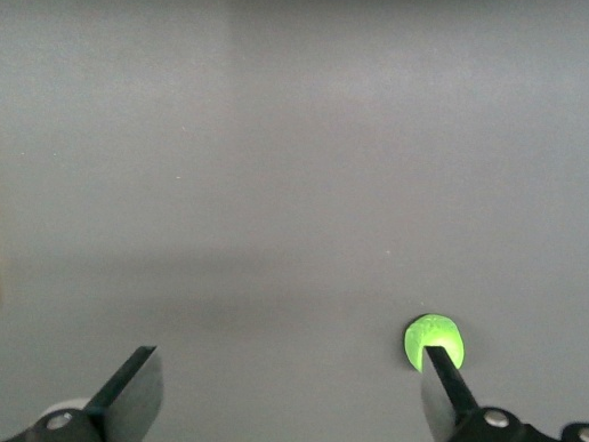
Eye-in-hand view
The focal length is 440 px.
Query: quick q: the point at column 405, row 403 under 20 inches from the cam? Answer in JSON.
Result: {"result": false}
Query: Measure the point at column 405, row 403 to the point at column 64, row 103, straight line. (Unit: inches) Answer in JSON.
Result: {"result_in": 24.3}
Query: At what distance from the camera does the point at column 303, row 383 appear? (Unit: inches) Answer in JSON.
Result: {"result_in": 24.9}
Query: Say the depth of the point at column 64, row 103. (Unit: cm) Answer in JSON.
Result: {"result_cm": 57.2}
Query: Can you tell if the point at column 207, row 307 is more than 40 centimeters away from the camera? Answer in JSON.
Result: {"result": true}
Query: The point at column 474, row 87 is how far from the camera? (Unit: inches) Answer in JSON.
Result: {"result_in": 21.3}
